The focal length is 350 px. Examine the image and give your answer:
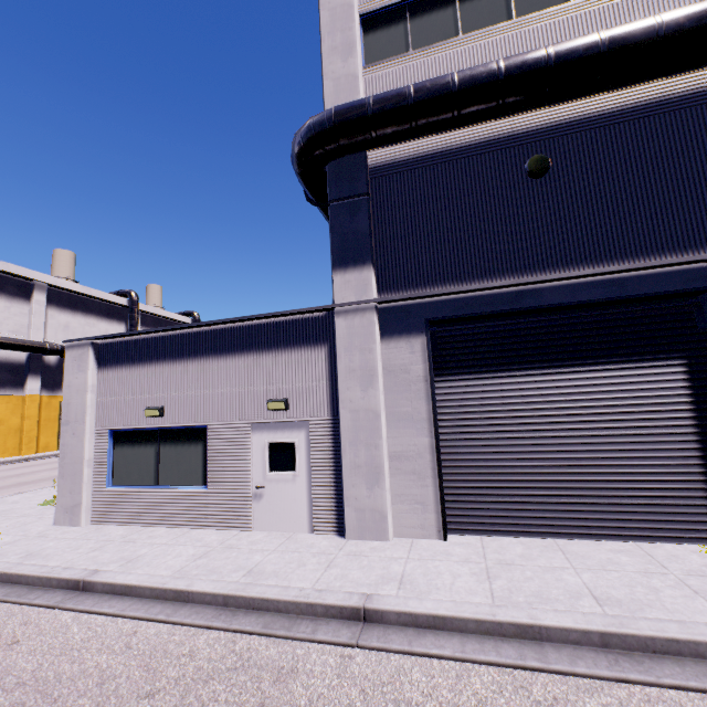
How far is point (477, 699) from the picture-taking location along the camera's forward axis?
355cm

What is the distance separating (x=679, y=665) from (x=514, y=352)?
15.9ft

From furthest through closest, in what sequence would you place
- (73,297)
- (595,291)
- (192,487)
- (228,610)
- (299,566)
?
(73,297)
(192,487)
(595,291)
(299,566)
(228,610)

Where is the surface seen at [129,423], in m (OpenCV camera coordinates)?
(-5.89, 1.85, 9.31)

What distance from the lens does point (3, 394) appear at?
28594 millimetres

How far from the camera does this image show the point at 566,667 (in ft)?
12.5

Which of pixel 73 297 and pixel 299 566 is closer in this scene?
pixel 299 566

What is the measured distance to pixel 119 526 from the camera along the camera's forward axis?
8938 mm

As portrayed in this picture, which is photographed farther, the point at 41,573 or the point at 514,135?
the point at 514,135

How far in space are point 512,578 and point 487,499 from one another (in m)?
1.82

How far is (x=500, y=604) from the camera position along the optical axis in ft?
15.2

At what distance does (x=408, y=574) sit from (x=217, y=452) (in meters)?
5.19

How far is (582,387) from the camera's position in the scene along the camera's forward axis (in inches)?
270

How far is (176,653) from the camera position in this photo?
448cm

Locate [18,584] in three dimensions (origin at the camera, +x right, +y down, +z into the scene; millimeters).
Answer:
(-6124, 4227, 6457)

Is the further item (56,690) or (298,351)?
(298,351)

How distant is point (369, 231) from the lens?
792 cm

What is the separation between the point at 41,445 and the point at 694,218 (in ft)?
140

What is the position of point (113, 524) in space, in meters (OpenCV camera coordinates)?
(-6.16, 4.38, 9.07)

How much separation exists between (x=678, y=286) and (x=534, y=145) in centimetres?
391

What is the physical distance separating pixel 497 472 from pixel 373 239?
5.64 m

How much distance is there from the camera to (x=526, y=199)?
7289 millimetres

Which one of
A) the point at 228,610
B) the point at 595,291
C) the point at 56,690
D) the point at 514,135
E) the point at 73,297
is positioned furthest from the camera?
the point at 73,297
